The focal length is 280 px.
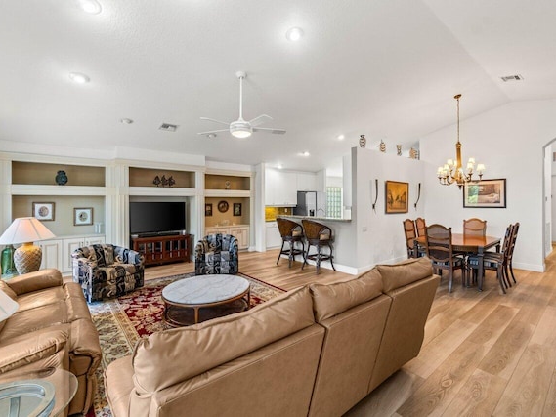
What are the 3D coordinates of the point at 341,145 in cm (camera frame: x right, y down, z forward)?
(161, -160, 695)

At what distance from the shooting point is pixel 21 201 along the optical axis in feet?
17.5

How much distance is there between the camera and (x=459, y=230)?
6.34 meters

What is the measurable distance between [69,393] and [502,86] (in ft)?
22.2

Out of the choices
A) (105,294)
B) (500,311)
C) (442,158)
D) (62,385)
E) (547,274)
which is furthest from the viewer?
(442,158)

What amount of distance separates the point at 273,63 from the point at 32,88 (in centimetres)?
311

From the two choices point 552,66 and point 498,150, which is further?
point 498,150

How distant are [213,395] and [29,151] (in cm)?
615

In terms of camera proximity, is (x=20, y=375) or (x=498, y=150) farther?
(x=498, y=150)

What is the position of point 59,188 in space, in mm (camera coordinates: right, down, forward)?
(-4102, -368, 5381)

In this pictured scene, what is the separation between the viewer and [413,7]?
2.84 m

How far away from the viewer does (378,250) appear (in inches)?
226

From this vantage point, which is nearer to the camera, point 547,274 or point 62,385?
point 62,385

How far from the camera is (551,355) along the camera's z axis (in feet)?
7.96

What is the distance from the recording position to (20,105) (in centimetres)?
408

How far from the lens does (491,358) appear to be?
2.40 metres

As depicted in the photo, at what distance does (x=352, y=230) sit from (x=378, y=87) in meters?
2.56

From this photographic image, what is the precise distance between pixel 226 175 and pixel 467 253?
19.4 feet

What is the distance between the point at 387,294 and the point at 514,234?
13.1 feet

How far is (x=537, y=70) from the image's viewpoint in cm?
402

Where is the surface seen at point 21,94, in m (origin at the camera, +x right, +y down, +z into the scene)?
(-3.40, -1.52, 3.81)

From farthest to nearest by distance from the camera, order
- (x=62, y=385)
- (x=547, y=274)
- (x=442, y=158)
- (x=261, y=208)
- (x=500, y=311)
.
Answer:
(x=261, y=208) → (x=442, y=158) → (x=547, y=274) → (x=500, y=311) → (x=62, y=385)

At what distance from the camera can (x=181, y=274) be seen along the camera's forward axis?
18.1ft
